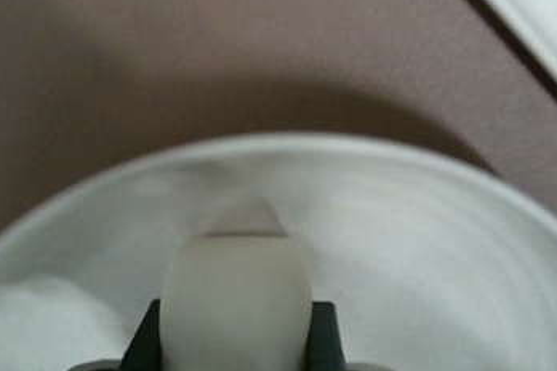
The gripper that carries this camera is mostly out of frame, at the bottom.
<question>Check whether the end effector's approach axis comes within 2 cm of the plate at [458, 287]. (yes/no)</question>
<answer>No.</answer>
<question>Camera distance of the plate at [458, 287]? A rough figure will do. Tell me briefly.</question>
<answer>17 cm from the camera.</answer>
